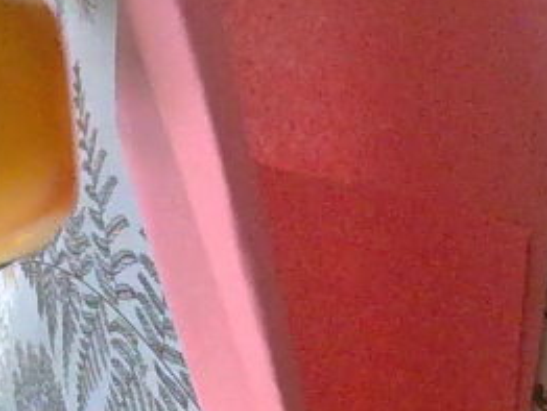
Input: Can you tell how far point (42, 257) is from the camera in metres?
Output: Estimated at 0.233 m.
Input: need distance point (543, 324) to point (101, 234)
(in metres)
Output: My estimate is 0.128 m.
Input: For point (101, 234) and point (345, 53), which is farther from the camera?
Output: point (101, 234)
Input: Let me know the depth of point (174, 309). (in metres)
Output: Estimated at 0.141 m.
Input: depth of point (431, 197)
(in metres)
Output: I'd say 0.082 m.
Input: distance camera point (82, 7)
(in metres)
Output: It's about 0.183 m away.
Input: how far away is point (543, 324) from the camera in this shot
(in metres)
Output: Point (543, 324) sits about 0.074 m away.
